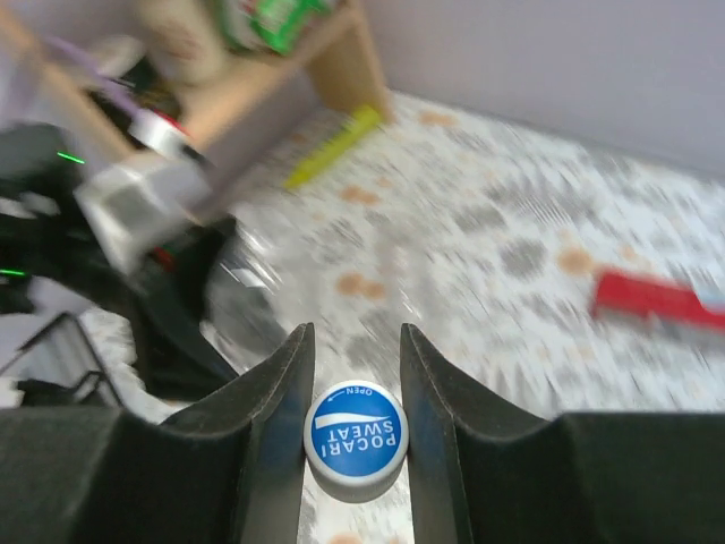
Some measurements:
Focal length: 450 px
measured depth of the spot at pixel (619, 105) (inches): 23
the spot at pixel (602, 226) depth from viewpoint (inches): 22
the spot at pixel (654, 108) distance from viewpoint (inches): 21
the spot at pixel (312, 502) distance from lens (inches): 18
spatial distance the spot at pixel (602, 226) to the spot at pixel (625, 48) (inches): 8
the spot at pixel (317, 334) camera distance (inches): 23
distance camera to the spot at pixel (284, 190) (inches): 31
